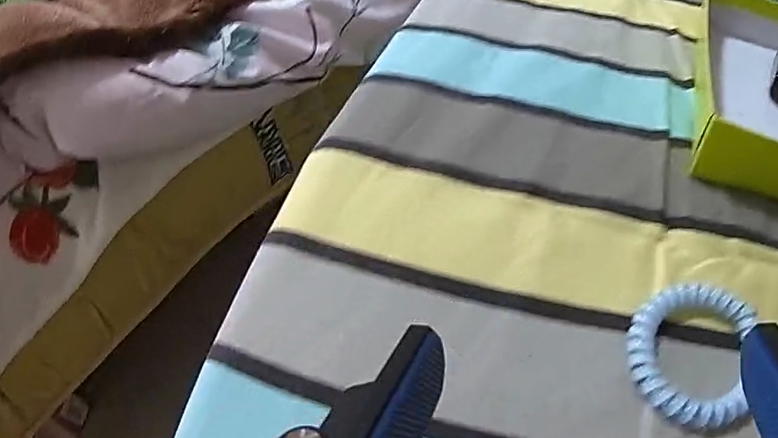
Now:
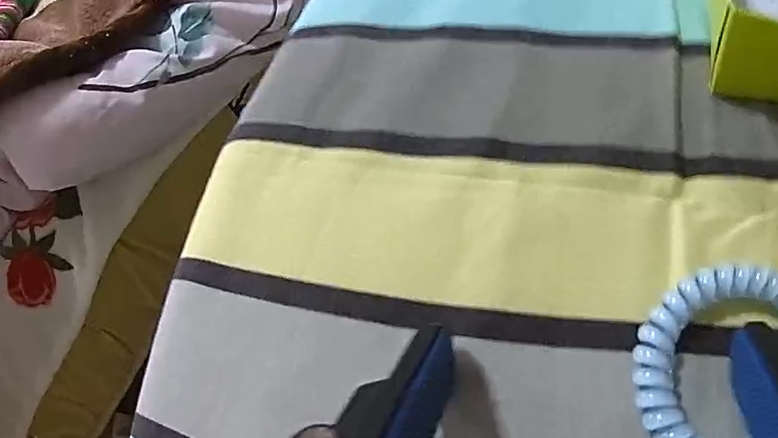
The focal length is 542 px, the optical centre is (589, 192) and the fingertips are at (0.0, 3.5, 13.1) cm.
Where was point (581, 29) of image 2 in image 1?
[599, 116]
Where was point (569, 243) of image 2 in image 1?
[584, 259]
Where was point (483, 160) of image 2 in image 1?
[526, 196]
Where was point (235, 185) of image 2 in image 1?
[327, 182]
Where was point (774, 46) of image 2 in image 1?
[739, 147]
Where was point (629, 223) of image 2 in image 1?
[627, 252]
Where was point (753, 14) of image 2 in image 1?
[727, 122]
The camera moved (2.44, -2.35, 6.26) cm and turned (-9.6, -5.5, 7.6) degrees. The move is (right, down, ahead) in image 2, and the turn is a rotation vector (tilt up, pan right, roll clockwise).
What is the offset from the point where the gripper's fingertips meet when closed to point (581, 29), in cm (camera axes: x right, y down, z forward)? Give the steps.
Match in image 1: (599, 116)
Lens distortion: small
Corrected for the turn = (599, 116) rotated by (9.6, 5.5, -7.6) degrees = (636, 16)
Parallax in x = 636 − 581 = 55 px
Pixels from centre = 636 − 589 = 47 px
Depth = (focal length × move right − pixels from centre × move ahead) / parallax = (542 × 2.44 − 47 × 6.26) / 55 = (1322.48 − 294.22) / 55 = 1028.26 / 55 = 18.7 cm
Right of the camera ≈ -0.3 cm
Down from the camera ≈ -5.8 cm
Offset = (right, down, depth) − fingertips = (-0.3, -5.8, 18.7) − (0.0, 3.5, 13.1) = (-0.3, -9.3, 5.6) cm
Would the fingertips close on that exact spot? no
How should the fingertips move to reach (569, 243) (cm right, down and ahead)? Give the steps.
Match in image 1: (584, 259)
Lens distortion: small
Corrected for the turn = (584, 259) rotated by (9.6, 5.5, -7.6) degrees = (639, 165)
Parallax in y = 165 − 243 = -78 px
Pixels from centre = 165 − 192 = -27 px
Depth = (focal length × move down − pixels from centre × move ahead) / parallax = (542 × (-2.35) − (-27) × 6.26) / (-78) = (-1273.7 − (-169.02)) / (-78) = -1104.68 / (-78) = 14.2 cm
Right of the camera = (x − centre x) × depth / focal length = (569 − 589) × 14.2 / 542 = -0.5 cm
Down from the camera = (y − centre y) × depth / focal length = (243 − 192) × 14.2 / 542 = 1.3 cm
Offset = (right, down, depth) − fingertips = (-0.5, 1.3, 14.2) − (0.0, 3.5, 13.1) = (-0.5, -2.2, 1.1) cm
Would the fingertips close on that exact spot? no
